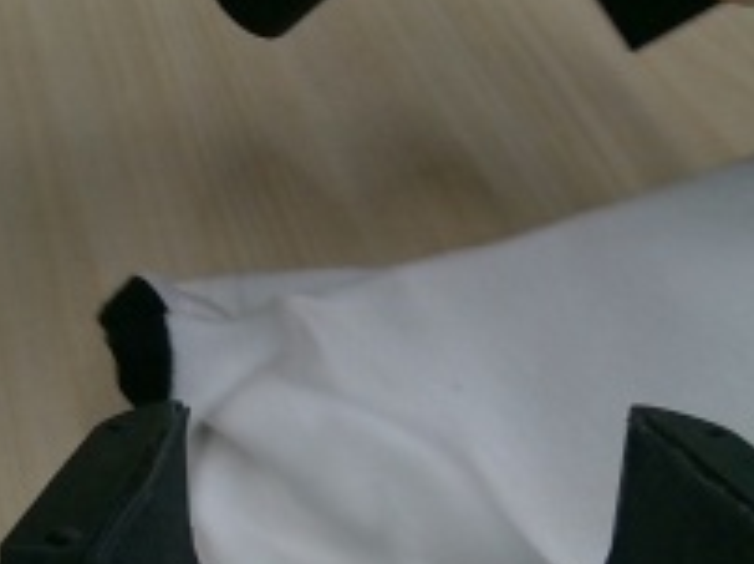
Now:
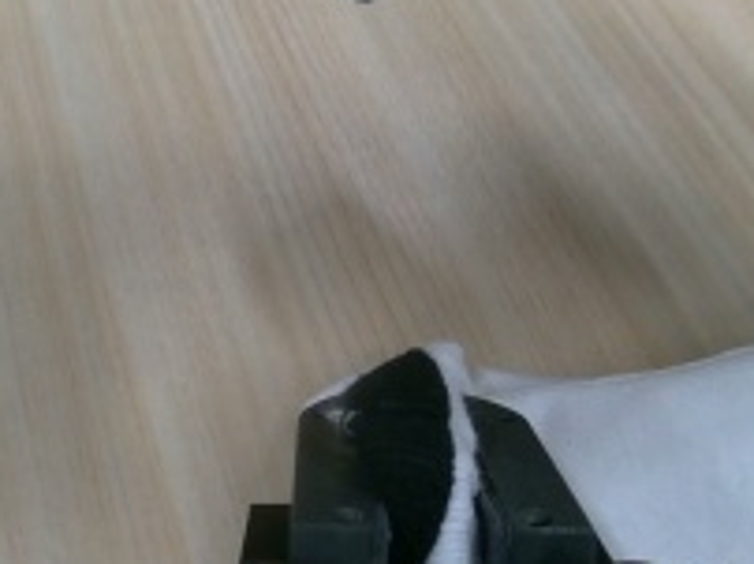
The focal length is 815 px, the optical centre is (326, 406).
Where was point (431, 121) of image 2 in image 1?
[326, 85]
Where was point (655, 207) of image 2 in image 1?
[493, 142]
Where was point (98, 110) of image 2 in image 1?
[77, 85]
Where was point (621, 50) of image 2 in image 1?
[481, 29]
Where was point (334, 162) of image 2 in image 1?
[250, 117]
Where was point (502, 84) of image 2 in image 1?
[384, 57]
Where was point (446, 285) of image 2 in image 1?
[326, 200]
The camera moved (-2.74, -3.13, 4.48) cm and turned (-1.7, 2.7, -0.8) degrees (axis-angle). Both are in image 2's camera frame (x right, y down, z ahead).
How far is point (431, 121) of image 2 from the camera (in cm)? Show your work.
In image 1: (326, 85)
Lens distortion: small
Without the rotation = (326, 85) rotated by (1.7, -2.7, 0.8) degrees = (292, 56)
Shift in x = 292 - 431 = -139 px
Pixels from centre = 292 - 326 = -34 px
Depth = (focal length * move right - pixels from centre * move ahead) / shift = (815 * (-2.74) - (-34) * 4.48) / (-139) = (-2233.1 - (-152.32)) / (-139) = -2080.78 / (-139) = 15.0 cm
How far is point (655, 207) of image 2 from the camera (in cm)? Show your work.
In image 1: (493, 142)
Lens distortion: small
Without the rotation = (493, 142) rotated by (1.7, -2.7, 0.8) degrees = (459, 120)
Shift in x = 459 - 655 = -196 px
Pixels from centre = 459 - 326 = 133 px
Depth = (focal length * move right - pixels from centre * move ahead) / shift = (815 * (-2.74) - 133 * 4.48) / (-196) = (-2233.1 - 595.84) / (-196) = -2828.94 / (-196) = 14.4 cm
